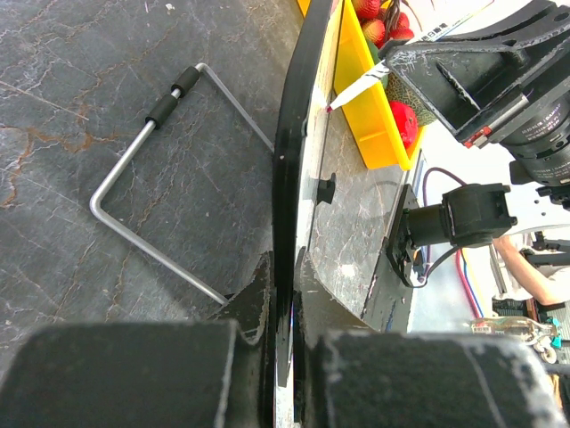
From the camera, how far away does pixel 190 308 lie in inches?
8.57

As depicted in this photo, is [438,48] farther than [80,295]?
Yes

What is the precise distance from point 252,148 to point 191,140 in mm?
67

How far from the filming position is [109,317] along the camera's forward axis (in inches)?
7.01

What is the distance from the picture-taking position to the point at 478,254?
105.8cm

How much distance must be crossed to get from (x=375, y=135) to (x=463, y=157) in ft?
1.452

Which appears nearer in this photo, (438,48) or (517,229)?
(438,48)

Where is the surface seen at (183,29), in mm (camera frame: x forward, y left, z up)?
(261, 81, 139)

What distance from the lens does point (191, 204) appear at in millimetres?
235

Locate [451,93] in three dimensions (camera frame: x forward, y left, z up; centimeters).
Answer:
(25.3, -11.7, 8.9)

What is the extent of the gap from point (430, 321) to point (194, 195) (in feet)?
1.711

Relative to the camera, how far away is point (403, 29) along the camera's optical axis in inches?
19.41

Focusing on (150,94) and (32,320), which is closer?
(32,320)

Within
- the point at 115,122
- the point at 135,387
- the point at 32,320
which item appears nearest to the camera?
the point at 135,387

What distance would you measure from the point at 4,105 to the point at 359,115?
39.0 centimetres

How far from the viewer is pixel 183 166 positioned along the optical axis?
23.7cm

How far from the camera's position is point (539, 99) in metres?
0.235

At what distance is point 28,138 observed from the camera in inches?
6.47

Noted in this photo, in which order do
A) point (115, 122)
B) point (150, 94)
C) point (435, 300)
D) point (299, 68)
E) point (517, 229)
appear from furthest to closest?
1. point (435, 300)
2. point (517, 229)
3. point (150, 94)
4. point (115, 122)
5. point (299, 68)

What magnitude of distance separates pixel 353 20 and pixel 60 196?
1.198 feet

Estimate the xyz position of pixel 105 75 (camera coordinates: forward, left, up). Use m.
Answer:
(0.203, 0.108, 0.082)

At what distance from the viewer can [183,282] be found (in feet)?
0.715
